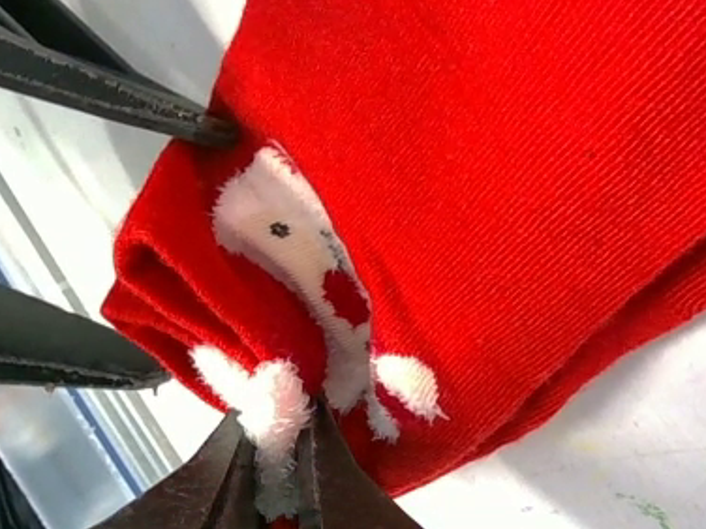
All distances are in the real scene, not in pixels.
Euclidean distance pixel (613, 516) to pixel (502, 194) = 6.6 cm
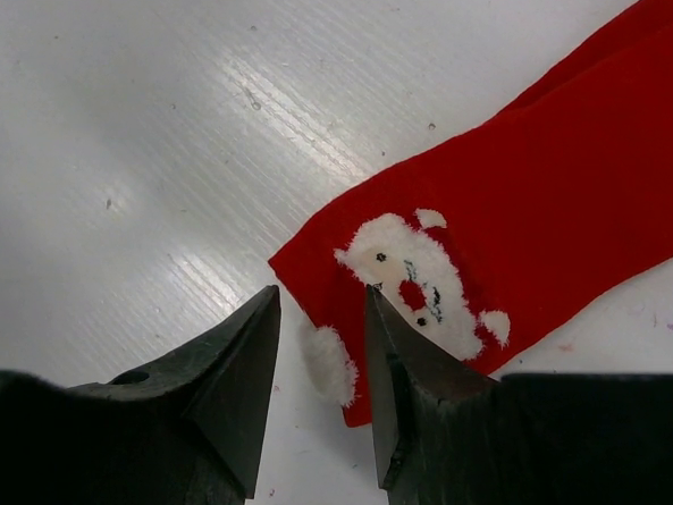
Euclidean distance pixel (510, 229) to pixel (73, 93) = 19.3 cm
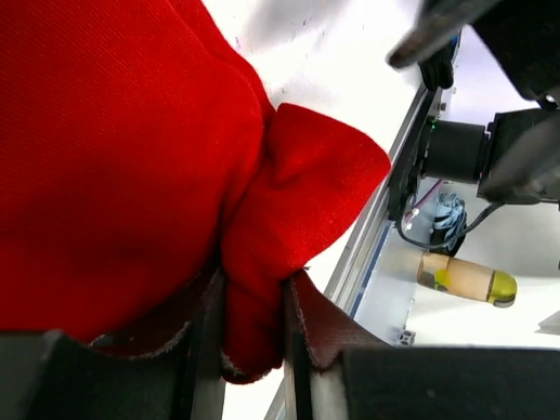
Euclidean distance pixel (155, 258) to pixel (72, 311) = 2.5 cm
